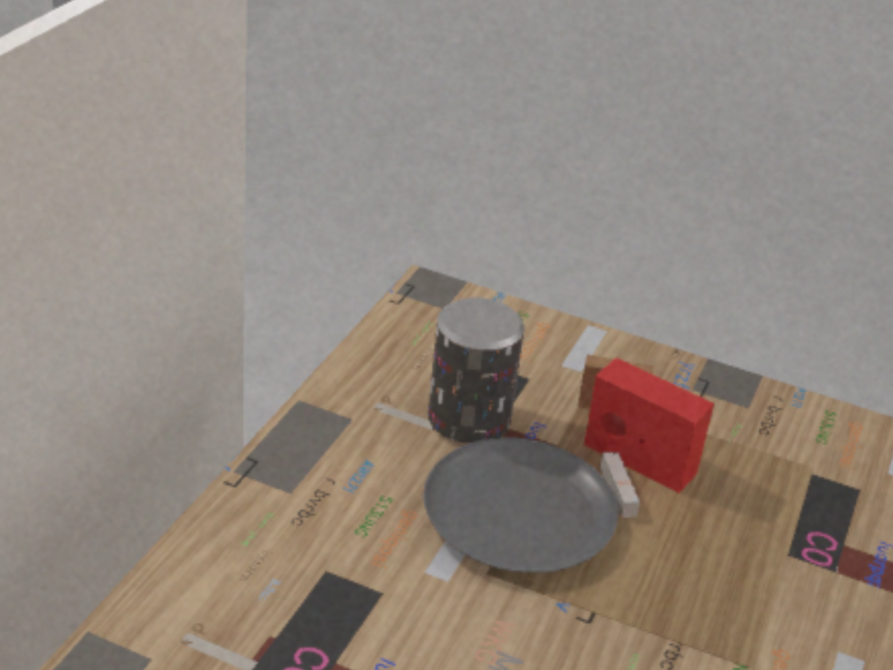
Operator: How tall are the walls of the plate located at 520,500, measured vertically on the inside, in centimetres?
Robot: 1 centimeter.
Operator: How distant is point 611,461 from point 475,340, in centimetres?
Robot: 16 centimeters.
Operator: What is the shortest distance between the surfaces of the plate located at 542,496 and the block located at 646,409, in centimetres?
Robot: 3 centimeters.
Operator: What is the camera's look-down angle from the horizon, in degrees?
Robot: 35 deg.
